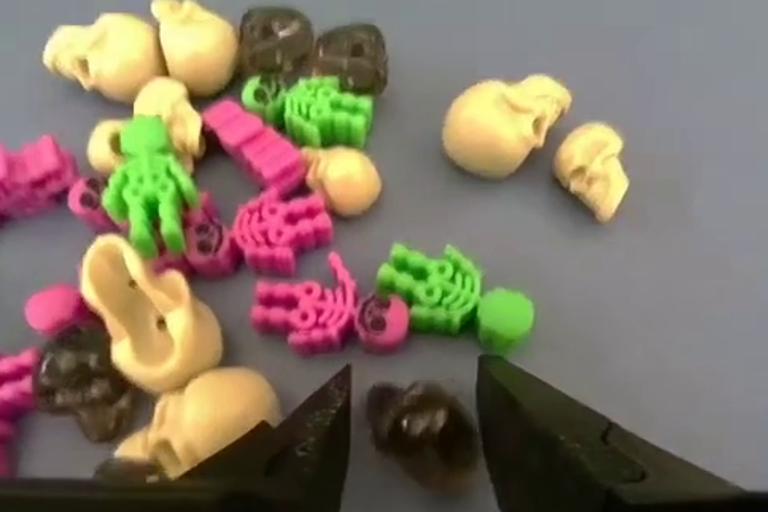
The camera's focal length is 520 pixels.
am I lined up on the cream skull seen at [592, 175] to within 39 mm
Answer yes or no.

No.

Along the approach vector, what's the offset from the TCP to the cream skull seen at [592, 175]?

27 mm from the fingertips.

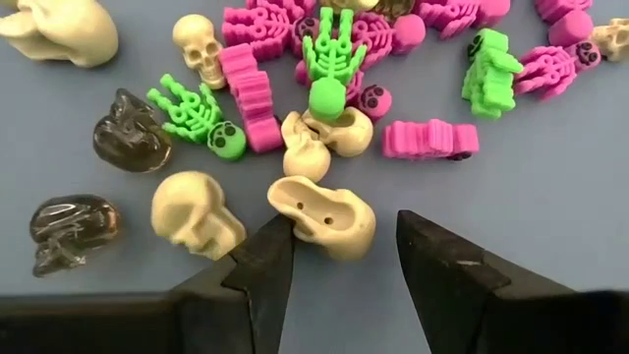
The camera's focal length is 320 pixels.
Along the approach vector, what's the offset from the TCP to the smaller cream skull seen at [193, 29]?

14 mm from the fingertips.

